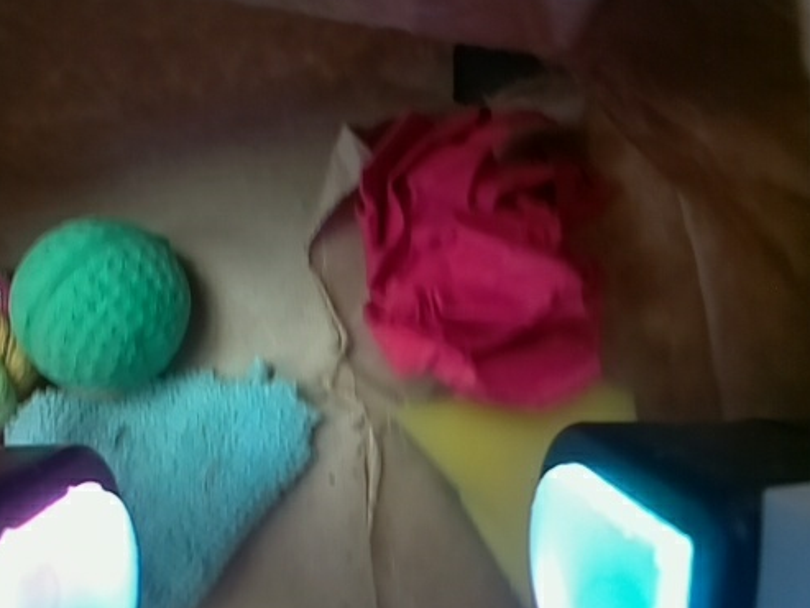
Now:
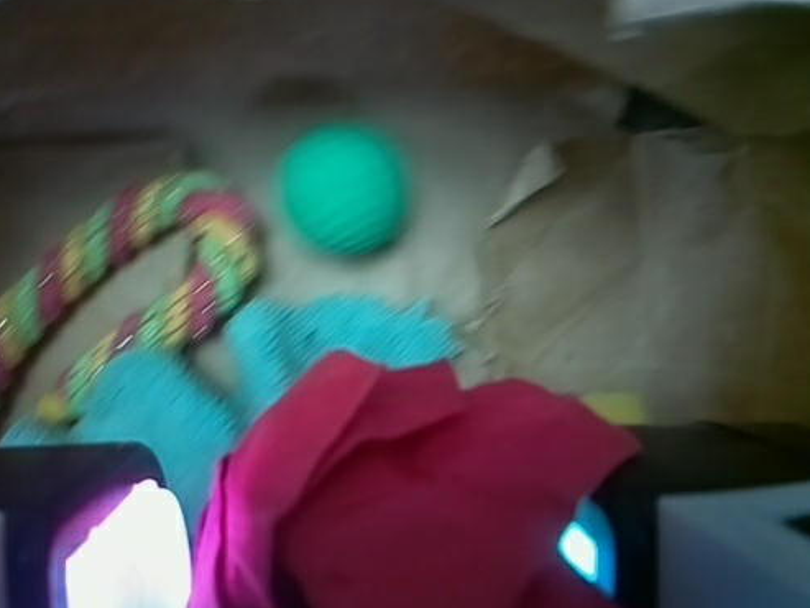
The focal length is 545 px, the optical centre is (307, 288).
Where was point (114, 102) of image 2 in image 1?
out of view
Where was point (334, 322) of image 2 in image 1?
[150, 410]
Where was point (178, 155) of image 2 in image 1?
out of view
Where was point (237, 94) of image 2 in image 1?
[1, 162]
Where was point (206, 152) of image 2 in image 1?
out of view
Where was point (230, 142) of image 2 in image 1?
[6, 218]
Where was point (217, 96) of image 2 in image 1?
out of view
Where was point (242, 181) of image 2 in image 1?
[23, 261]
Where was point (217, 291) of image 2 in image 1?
out of view
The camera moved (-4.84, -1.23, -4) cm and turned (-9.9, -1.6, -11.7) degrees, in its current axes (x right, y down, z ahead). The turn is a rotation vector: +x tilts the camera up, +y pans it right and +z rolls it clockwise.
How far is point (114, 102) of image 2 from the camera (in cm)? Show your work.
Match in image 1: out of view, so can't triangulate
Estimated depth ≈ 18.7 cm
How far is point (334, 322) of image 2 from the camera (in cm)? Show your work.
Match in image 1: (150, 410)
Lens distortion: small
Without the rotation = (150, 410) rotated by (9.9, 1.6, 11.7) degrees = (158, 282)
Disparity in x = 158 - 334 = -176 px
Pixels from centre = 158 - 307 = -149 px
Depth = (focal length × move right - pixels from centre × move ahead) / disparity = (545 × (-4.84) - (-149) × (-4)) / (-176) = (-2637.8 - 596) / (-176) = -3233.8 / (-176) = 18.4 cm
